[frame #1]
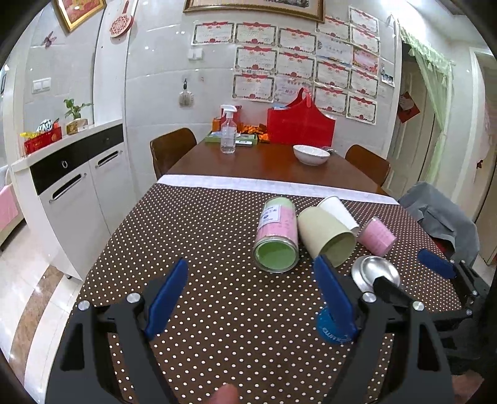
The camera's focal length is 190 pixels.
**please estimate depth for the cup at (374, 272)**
15.0 cm

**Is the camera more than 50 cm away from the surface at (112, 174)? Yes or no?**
Yes

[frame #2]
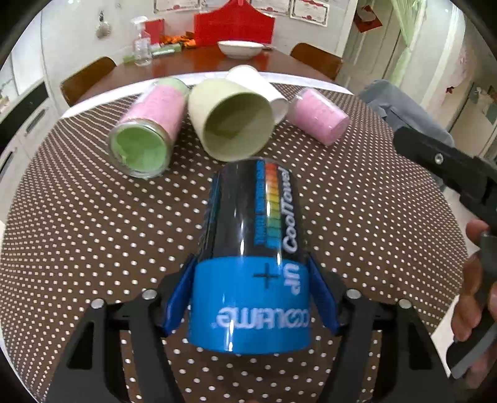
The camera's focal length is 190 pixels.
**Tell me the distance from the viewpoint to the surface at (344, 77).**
171.3 cm

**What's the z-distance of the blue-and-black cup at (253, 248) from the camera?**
7.9 cm

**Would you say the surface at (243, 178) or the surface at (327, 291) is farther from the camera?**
The surface at (243, 178)

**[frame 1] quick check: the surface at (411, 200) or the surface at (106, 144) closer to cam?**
The surface at (411, 200)

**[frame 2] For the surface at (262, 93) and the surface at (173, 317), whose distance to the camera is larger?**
The surface at (262, 93)

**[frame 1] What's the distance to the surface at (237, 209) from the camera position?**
43.2 cm

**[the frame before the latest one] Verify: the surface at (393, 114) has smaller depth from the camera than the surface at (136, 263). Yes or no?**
No

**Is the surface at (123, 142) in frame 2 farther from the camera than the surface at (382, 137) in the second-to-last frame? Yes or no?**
No

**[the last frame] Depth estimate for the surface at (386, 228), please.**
17.8 cm

